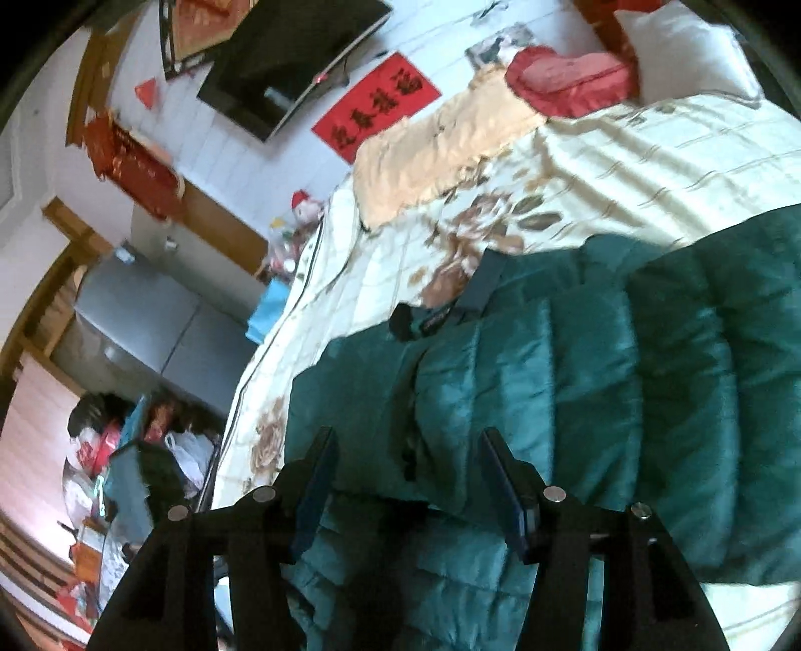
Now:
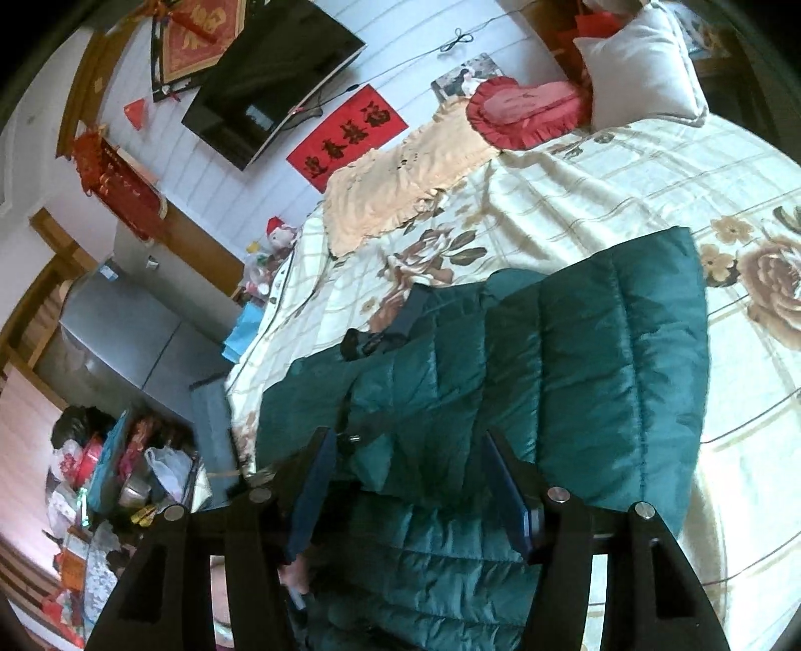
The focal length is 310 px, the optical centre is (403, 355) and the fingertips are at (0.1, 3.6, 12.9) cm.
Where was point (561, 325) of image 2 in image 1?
[742, 303]
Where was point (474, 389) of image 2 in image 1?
[619, 382]
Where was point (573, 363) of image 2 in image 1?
[770, 354]
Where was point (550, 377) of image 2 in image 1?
[744, 371]
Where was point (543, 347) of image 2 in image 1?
[727, 330]
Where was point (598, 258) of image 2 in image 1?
[755, 225]
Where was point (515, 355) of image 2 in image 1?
[685, 339]
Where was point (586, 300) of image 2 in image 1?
[763, 273]
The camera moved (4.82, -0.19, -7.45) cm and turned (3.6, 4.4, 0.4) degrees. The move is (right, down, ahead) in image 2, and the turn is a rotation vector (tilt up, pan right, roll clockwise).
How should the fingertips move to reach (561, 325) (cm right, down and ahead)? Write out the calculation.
Match in image 1: (742, 303)
Lens distortion: too large to triangulate
Estimated depth ≈ 15.2 cm
Right of the camera ≈ 8.6 cm
Down from the camera ≈ -1.6 cm
From the fingertips = (right, down, depth) − fingertips = (8.6, -1.6, 15.2) − (0.1, 3.6, 12.9) = (8.5, -5.2, 2.3) cm
Is that point where the fingertips would close? no
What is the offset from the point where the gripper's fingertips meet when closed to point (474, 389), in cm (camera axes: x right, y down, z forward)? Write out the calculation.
Match in image 1: (619, 382)
Lens distortion: too large to triangulate
Estimated depth ≈ 20.4 cm
Right of the camera = (x − centre x) × depth / focal length = (474 − 403) × 20.4 / 310 = 4.7 cm
Down from the camera = (y − centre y) × depth / focal length = (389 − 355) × 20.4 / 310 = 2.2 cm
From the fingertips = (right, down, depth) − fingertips = (4.7, 2.2, 20.4) − (0.1, 3.6, 12.9) = (4.6, -1.4, 7.5) cm
Is that point where the fingertips would close? no
